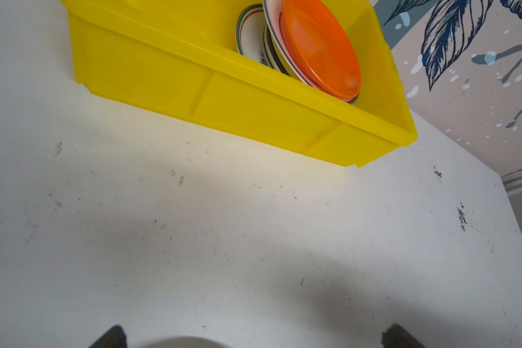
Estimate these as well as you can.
- Is the plain orange plate at (319, 46) closer to the camera or farther from it than the yellow plastic bin at (160, 46)?
- farther
- Suppose the gripper doesn't move. Would the plain orange plate at (319, 46) need to move left to come in line with it?
- yes
- gripper needs to line up with the yellow plastic bin at (160, 46) — move left or right?
- left
